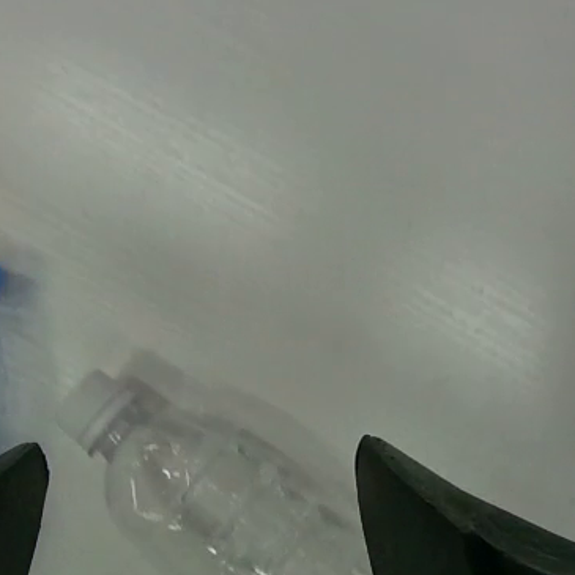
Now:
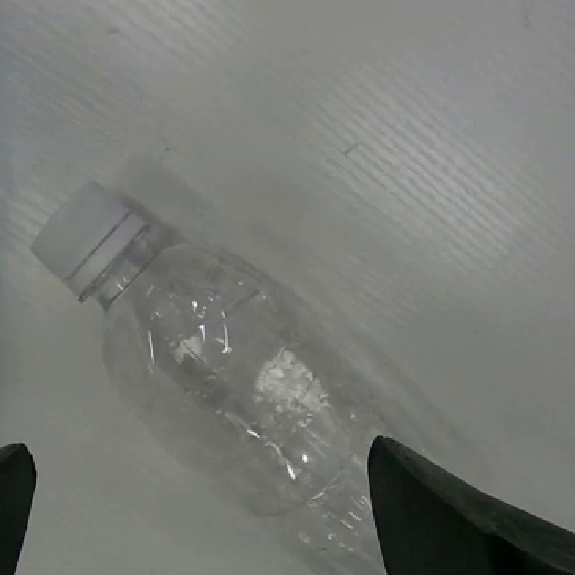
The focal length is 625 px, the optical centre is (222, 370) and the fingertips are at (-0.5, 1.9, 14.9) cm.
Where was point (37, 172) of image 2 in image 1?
[70, 365]
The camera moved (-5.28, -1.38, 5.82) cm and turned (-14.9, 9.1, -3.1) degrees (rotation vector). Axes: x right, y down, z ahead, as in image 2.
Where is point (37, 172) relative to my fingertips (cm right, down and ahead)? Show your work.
Match in image 1: (70, 365)
Lens distortion: small
With the camera's turn undone = (70, 365) rotated by (14.9, -9.1, 3.1) degrees = (-44, 181)
Shift in x = -44 − 37 = -81 px
Pixels from centre = -44 − 222 = -266 px
Depth = (focal length × move right − pixels from centre × move ahead) / shift = (625 × (-5.28) − (-266) × 5.82) / (-81) = (-3300 − (-1548.12)) / (-81) = -1751.88 / (-81) = 21.6 cm
Right of the camera = (x − centre x) × depth / focal length = (37 − 222) × 21.6 / 625 = -6.4 cm
Down from the camera = (y − centre y) × depth / focal length = (172 − 370) × 21.6 / 625 = -6.8 cm
From the fingertips = (right, down, depth) − fingertips = (-6.4, -6.8, 21.6) − (-0.5, 1.9, 14.9) = (-5.9, -8.7, 6.7) cm
Would closing now pinch that exact spot? no
